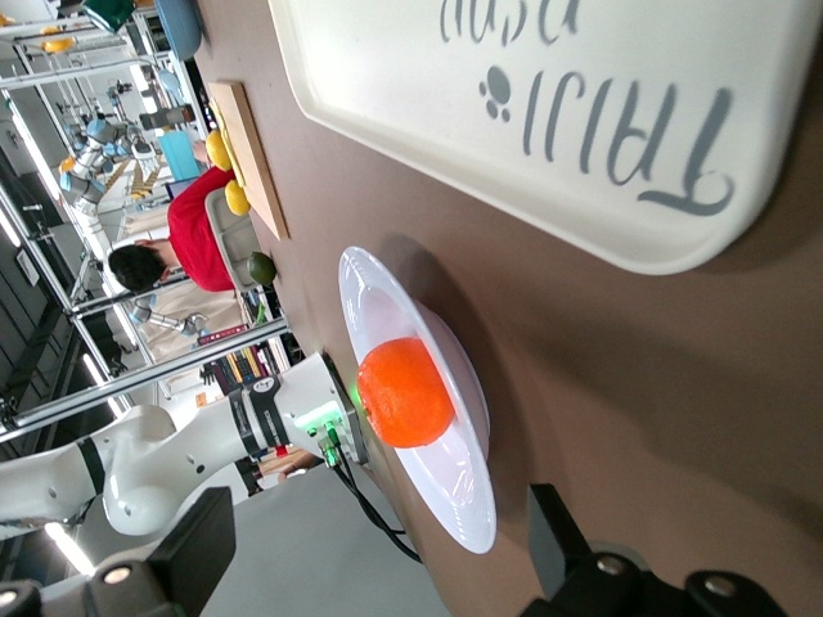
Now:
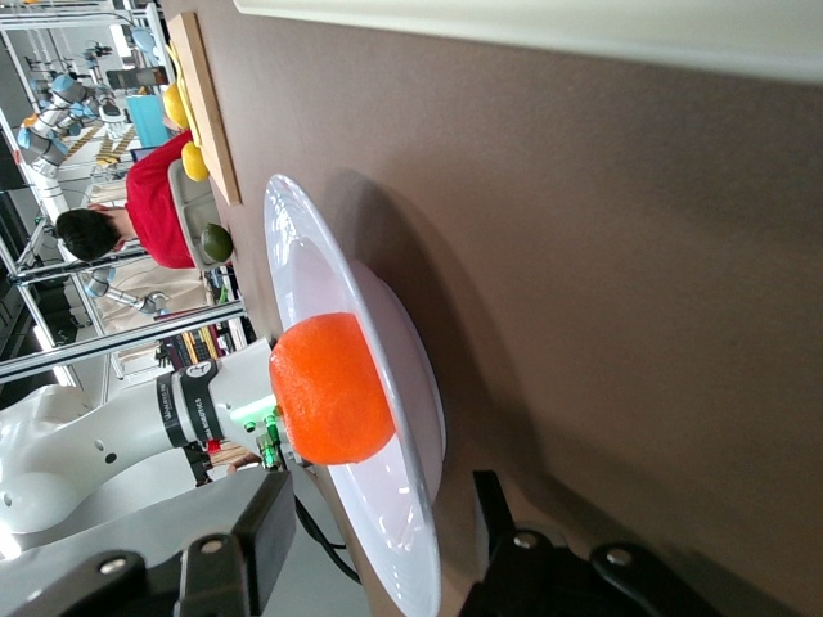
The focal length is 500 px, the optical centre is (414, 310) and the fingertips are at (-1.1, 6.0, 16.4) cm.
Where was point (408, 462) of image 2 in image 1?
[468, 437]
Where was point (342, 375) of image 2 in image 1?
[413, 383]
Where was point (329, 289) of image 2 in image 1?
[393, 320]
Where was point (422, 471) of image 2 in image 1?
[479, 442]
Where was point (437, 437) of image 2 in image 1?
[484, 423]
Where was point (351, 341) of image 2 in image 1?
[417, 357]
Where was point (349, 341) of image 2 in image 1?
[415, 358]
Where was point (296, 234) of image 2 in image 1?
[366, 285]
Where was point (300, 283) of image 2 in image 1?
[368, 318]
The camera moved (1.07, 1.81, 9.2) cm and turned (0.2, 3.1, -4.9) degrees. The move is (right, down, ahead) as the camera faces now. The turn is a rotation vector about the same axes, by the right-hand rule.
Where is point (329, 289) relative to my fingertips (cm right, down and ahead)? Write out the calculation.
In image 1: (393, 320)
Lens distortion: small
Without the rotation = (393, 320) rotated by (-0.2, -3.1, 4.9) degrees = (365, 319)
Shift in x = 365 - 329 = 36 px
Pixels from centre = 365 - 414 = -49 px
Depth = (focal length * move right - pixels from centre * move ahead) / shift = (500 * 1.07 - (-49) * 9.2) / 36 = (535 - (-450.8)) / 36 = 985.8 / 36 = 27.4 cm
Right of the camera = (x - centre x) * depth / focal length = (329 - 414) * 27.4 / 500 = -4.7 cm
Down from the camera = (y - centre y) * depth / focal length = (289 - 310) * 27.4 / 500 = -1.2 cm
Offset = (right, down, depth) - fingertips = (-4.7, -1.2, 27.4) - (-1.1, 6.0, 16.4) = (-3.6, -7.2, 11.0) cm
Between the fingers? no
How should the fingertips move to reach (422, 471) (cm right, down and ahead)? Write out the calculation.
In image 1: (479, 442)
Lens distortion: small
Without the rotation = (479, 442) rotated by (-0.2, -3.1, 4.9) degrees = (440, 447)
Shift in y = 447 - 471 = -24 px
Pixels from centre = 447 - 310 = 137 px
Depth = (focal length * move down - pixels from centre * move ahead) / shift = (500 * 1.81 - 137 * 9.2) / (-24) = (905 - 1260.4) / (-24) = -355.4 / (-24) = 14.8 cm
Right of the camera = (x - centre x) * depth / focal length = (422 - 414) * 14.8 / 500 = 0.2 cm
Down from the camera = (y - centre y) * depth / focal length = (471 - 310) * 14.8 / 500 = 4.8 cm
Offset = (right, down, depth) - fingertips = (0.2, 4.8, 14.8) - (-1.1, 6.0, 16.4) = (1.3, -1.2, -1.6) cm
Between the fingers? maybe
